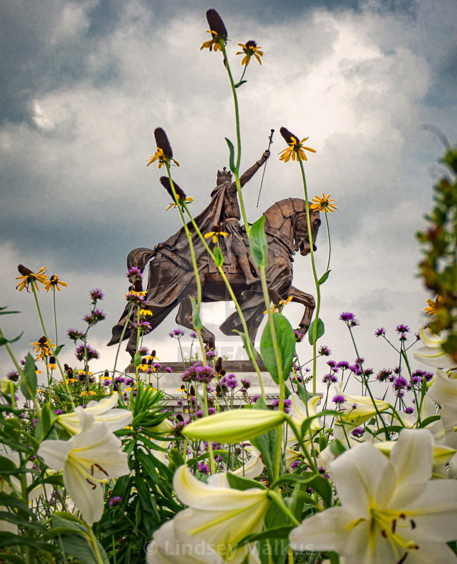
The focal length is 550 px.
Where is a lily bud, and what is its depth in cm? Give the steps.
Pixel: (234, 425)
Opposite edges: (182, 432), (284, 418)
Size in pixels = √((284 - 182)² + (432 - 418)²) = 103 px
Physical size ≈ 11.9 cm
Depth = focal length × physical size / size in pixels = 550 × 11.9 / 103 = 63.5 cm
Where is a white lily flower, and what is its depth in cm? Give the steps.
Pixel: (87, 463)
Opposite edges: (82, 408), (92, 524)
Size in pixels = √((92 - 82)² + (524 - 408)²) = 116 px
Physical size ≈ 16.5 cm
Depth = focal length × physical size / size in pixels = 550 × 16.5 / 116 = 78.2 cm
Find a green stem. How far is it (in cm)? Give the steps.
Pixel: (313, 271)
Opposite edges: (298, 154), (315, 393)
Size in pixels = √((315 - 298)² + (393 - 154)²) = 240 px
Physical size ≈ 51.6 cm
Depth = focal length × physical size / size in pixels = 550 × 51.6 / 240 = 118.2 cm
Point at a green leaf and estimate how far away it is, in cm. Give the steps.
Pixel: (282, 345)
Opposite edges: (277, 383), (278, 313)
Size in pixels = √((278 - 277)² + (383 - 313)²) = 70 px
Physical size ≈ 11.0 cm
Depth = focal length × physical size / size in pixels = 550 × 11.0 / 70 = 86.4 cm
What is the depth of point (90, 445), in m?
0.76
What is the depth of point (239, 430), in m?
0.63
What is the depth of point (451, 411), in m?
0.79
